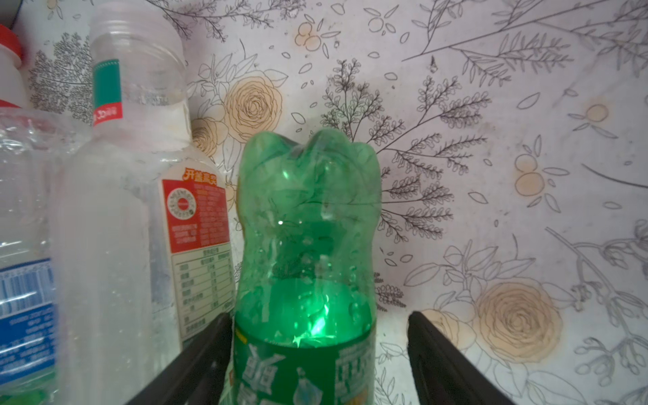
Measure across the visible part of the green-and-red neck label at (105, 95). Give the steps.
Physical size ~ 2.7 cm
Edge pixels: (103, 61), (108, 120)
Size in the image = sqrt((108 - 103)**2 + (120 - 61)**2) = 59 px
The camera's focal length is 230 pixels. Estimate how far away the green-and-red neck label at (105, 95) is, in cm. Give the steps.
Distance from the camera = focal length * physical size / size in the image = 230 * 2.7 / 59 = 10.5 cm
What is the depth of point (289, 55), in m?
0.138
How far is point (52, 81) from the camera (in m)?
0.173
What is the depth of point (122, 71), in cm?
10.4
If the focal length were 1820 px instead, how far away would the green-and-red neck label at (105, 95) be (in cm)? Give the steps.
Distance from the camera = focal length * physical size / size in the image = 1820 * 2.7 / 59 = 83.3 cm
